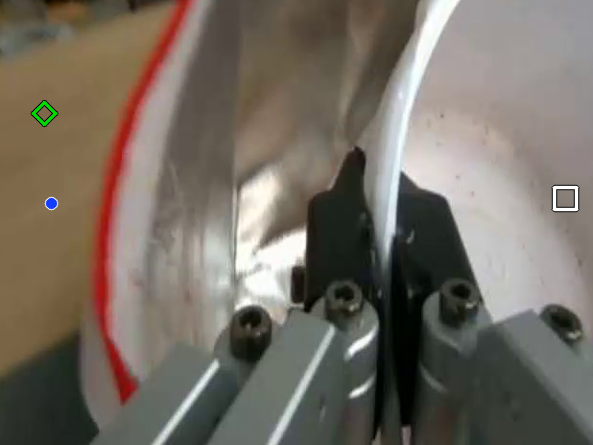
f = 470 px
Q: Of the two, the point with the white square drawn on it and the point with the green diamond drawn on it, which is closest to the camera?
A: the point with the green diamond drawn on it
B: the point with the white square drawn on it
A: B
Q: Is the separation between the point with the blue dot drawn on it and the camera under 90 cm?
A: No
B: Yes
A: B
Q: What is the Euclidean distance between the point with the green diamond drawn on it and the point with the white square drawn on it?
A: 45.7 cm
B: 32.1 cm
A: A
